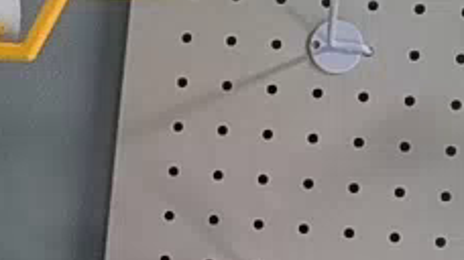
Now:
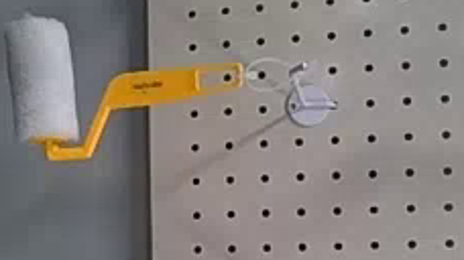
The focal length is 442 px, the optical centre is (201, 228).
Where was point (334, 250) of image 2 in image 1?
[343, 238]
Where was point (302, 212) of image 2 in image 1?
[309, 184]
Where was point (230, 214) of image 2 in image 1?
[217, 174]
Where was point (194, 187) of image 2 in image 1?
[174, 134]
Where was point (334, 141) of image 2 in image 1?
[362, 98]
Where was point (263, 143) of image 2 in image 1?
[271, 88]
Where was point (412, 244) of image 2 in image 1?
[440, 242]
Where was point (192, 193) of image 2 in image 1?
[171, 142]
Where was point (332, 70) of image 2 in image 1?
[373, 5]
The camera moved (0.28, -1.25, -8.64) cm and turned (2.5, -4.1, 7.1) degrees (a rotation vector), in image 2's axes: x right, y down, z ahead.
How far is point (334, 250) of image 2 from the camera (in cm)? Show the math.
Match in image 1: (343, 238)
Lens distortion: small
Corrected for the turn = (343, 238) rotated by (-2.5, 4.1, -7.1) degrees = (380, 238)
Parallax in x = 380 − 334 = 46 px
Pixels from centre = 380 − 201 = 179 px
Depth = (focal length × move right − pixels from centre × move ahead) ÷ parallax = (442 × 0.28 − 179 × (-8.64)) ÷ 46 = (123.76 − (-1546.56)) ÷ 46 = 1670.32 ÷ 46 = 36.3 cm
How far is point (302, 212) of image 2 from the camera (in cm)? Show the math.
Match in image 1: (309, 184)
Lens distortion: small
Corrected for the turn = (309, 184) rotated by (-2.5, 4.1, -7.1) degrees = (337, 188)
Parallax in x = 337 − 302 = 35 px
Pixels from centre = 337 − 201 = 136 px
Depth = (focal length × move right − pixels from centre × move ahead) ÷ parallax = (442 × 0.28 − 136 × (-8.64)) ÷ 35 = (123.76 − (-1175.04)) ÷ 35 = 1298.8 ÷ 35 = 37.1 cm
